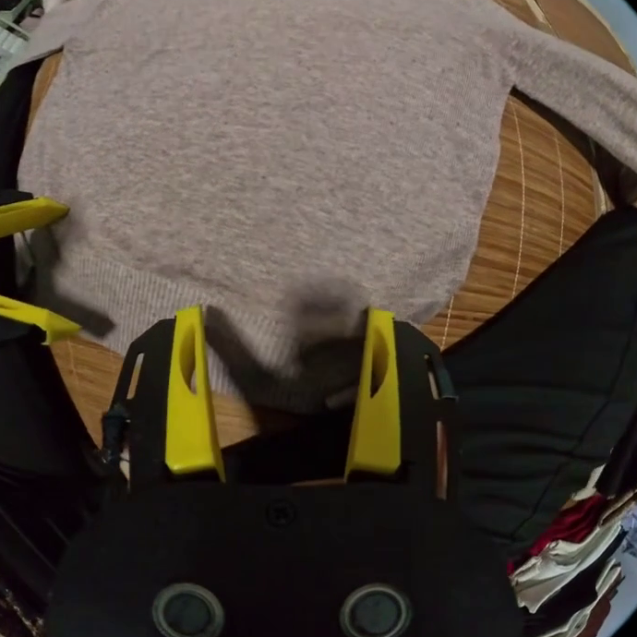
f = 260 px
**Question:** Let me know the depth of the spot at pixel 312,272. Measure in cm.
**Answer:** 17.8 centimeters.

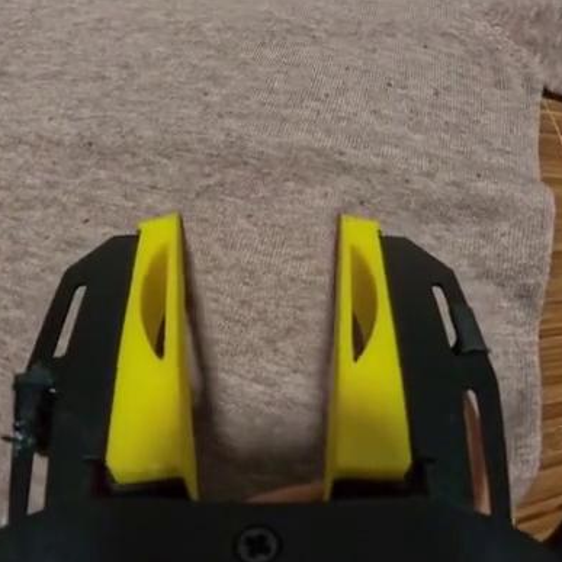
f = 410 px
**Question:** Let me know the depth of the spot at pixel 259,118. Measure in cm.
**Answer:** 18.0 centimeters.

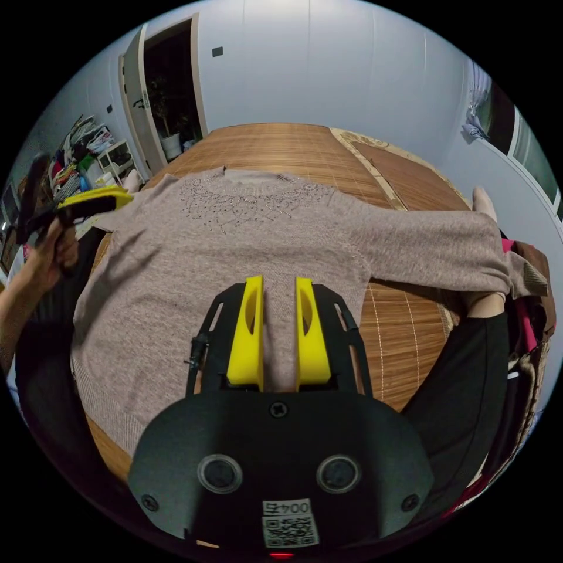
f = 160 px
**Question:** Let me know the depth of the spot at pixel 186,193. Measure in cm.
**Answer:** 30.0 centimeters.

